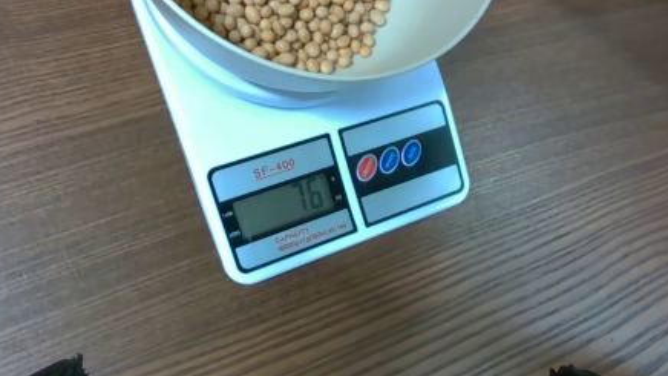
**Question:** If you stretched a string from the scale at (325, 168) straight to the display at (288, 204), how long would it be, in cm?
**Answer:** Approximately 2.8 cm.

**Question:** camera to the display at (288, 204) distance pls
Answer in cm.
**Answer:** 25.9 cm or so.

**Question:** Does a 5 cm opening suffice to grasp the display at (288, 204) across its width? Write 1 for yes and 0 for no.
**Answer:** 1

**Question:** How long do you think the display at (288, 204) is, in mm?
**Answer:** My estimate is 51 mm.

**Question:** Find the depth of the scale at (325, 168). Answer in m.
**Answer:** 0.265 m or so.

